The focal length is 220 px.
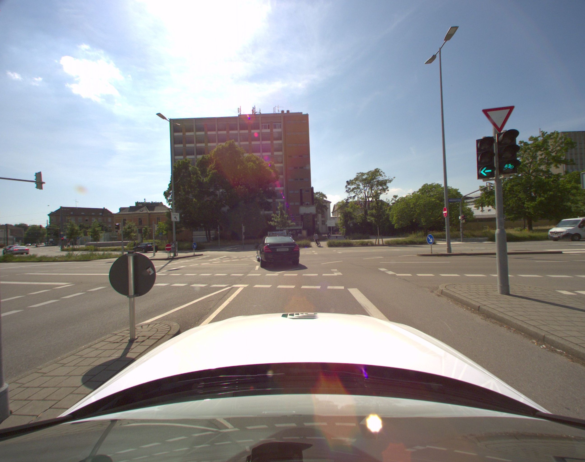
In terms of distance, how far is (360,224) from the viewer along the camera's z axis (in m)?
58.1

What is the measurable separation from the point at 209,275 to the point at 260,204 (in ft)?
113

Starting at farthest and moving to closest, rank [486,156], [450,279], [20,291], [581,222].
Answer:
[581,222]
[20,291]
[450,279]
[486,156]

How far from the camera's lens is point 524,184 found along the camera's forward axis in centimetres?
3125

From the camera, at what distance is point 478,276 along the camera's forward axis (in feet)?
21.2

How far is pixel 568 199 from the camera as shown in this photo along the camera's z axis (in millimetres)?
28028

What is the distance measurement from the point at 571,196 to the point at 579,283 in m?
31.2

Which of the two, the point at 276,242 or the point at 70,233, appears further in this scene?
the point at 70,233

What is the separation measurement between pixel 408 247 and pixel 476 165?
1876 centimetres

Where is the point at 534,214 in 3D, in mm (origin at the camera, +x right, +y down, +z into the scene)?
(32611, -2019, 30013)

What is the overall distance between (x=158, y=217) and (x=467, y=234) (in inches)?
3478

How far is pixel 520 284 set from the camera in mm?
4928

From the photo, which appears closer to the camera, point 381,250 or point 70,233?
point 381,250

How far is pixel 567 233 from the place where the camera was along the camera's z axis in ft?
68.6

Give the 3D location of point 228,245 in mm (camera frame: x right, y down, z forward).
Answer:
(-11856, 2786, 38381)

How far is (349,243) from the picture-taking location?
89.0 ft

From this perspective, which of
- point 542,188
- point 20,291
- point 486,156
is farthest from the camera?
point 542,188

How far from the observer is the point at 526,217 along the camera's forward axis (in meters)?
37.3

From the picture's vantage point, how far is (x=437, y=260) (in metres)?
10.3

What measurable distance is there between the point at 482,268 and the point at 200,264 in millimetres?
13160

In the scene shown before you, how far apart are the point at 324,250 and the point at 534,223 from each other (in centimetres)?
4896

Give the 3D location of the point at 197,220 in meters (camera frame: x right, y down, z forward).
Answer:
(-16.49, -1.56, 36.51)
